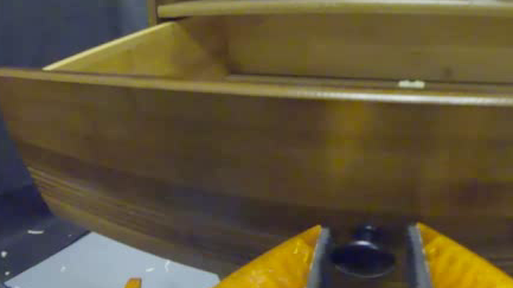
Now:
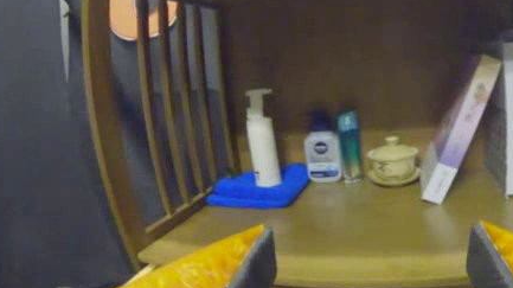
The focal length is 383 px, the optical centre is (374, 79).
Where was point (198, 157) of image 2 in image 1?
out of view
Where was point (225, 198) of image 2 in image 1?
out of view
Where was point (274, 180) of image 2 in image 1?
out of view
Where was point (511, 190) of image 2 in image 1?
out of view
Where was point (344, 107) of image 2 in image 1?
out of view
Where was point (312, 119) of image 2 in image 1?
out of view
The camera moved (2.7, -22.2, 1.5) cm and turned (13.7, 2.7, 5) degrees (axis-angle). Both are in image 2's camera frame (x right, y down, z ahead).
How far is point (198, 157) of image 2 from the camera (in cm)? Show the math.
Match in image 1: out of view, so can't triangulate
Depth ≈ 54.4 cm
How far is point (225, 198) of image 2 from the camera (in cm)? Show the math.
Match in image 1: out of view, so can't triangulate
Depth ≈ 52.7 cm
